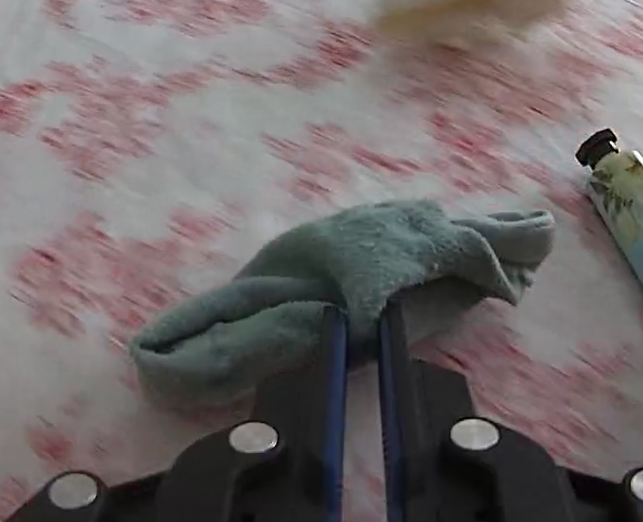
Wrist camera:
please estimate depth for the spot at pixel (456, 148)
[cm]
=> About 20.2 cm.
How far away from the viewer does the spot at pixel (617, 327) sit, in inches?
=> It's roughly 6.6 in from the lens.
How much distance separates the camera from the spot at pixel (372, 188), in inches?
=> The depth is 7.4 in.
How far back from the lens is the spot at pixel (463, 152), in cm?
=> Its depth is about 20.1 cm.
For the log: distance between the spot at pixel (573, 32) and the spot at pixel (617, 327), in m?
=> Roughly 0.168 m.
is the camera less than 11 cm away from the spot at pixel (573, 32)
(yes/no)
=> No
